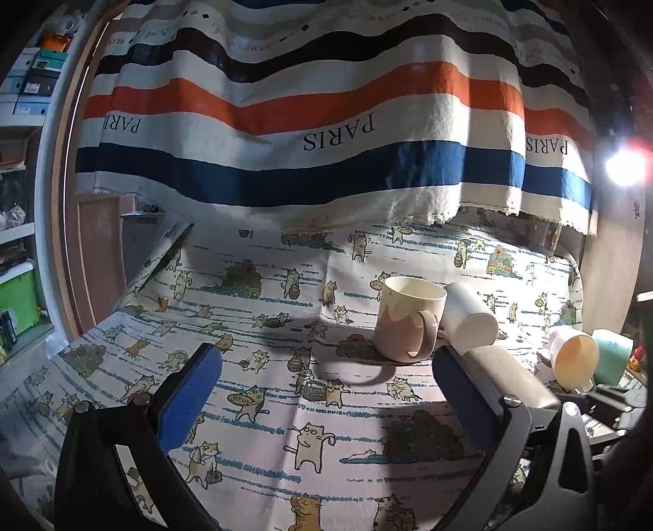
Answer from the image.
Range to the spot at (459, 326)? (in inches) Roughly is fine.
Depth: 11 in.

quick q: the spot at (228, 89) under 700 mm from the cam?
Yes

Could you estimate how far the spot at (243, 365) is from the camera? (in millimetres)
Looks like 259 mm.

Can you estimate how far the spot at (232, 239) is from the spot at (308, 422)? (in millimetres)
Roughly 329 mm.

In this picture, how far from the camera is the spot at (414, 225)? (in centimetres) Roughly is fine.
Its depth is about 47 cm.

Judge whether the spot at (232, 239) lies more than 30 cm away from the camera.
Yes

